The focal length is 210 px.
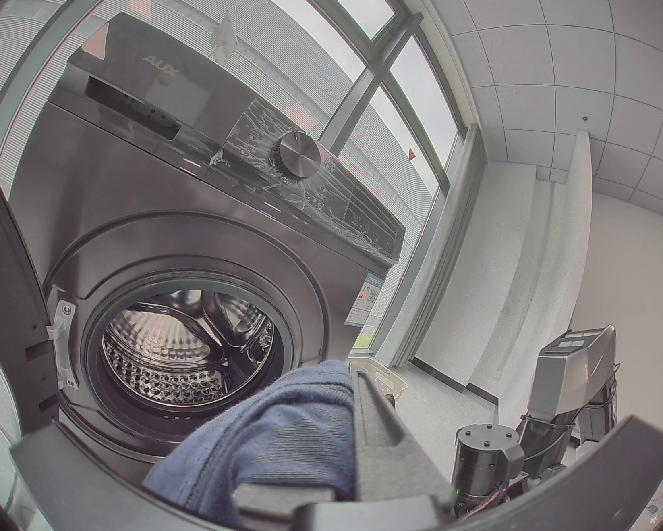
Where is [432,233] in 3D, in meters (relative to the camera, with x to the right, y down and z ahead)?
(1.007, -0.316, 1.933)

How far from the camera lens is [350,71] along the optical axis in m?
1.02

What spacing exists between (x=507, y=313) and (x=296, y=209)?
100.00 inches

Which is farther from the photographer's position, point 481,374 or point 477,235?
point 477,235

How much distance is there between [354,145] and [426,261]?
121.5cm

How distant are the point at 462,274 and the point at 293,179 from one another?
97.01 inches

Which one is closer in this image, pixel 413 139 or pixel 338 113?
pixel 338 113

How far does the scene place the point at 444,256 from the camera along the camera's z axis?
6.143 ft

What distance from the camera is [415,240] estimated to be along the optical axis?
2010 mm

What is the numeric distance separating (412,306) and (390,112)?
1608mm

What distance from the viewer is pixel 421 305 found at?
181.6 cm

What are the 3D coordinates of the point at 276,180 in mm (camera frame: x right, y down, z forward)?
(-65, -99, 229)

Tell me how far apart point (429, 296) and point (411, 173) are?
45.34 inches

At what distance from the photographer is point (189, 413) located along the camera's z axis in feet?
1.00

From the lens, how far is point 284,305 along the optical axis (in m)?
0.31

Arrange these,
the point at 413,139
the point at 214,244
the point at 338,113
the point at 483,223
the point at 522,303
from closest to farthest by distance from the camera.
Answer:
the point at 214,244 → the point at 338,113 → the point at 413,139 → the point at 522,303 → the point at 483,223

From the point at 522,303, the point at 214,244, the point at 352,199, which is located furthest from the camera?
the point at 522,303

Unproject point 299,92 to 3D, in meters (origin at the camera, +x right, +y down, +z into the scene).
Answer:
(-0.179, -0.922, 0.906)

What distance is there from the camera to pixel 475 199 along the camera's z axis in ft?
7.29

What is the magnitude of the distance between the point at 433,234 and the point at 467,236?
694 mm

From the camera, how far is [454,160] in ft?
6.29

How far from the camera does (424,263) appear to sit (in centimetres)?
183.2

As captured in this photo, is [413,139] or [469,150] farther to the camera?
[469,150]
